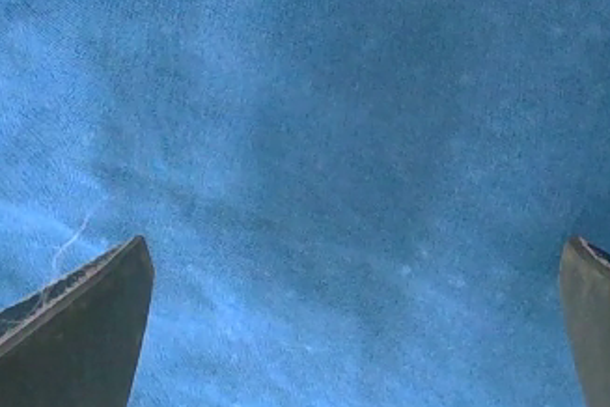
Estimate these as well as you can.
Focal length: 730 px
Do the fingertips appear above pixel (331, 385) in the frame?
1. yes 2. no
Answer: 1. yes
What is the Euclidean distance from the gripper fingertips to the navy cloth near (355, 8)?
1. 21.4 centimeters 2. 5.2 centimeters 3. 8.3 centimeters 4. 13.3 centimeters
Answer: 2. 5.2 centimeters
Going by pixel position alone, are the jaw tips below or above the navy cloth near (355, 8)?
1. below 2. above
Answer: 1. below
